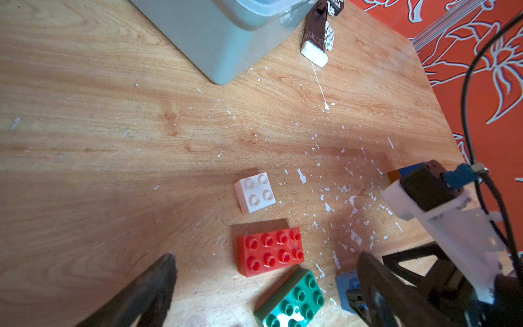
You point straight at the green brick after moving 2.5 centimeters right and 9.4 centimeters down.
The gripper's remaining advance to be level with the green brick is 2.7 centimeters.
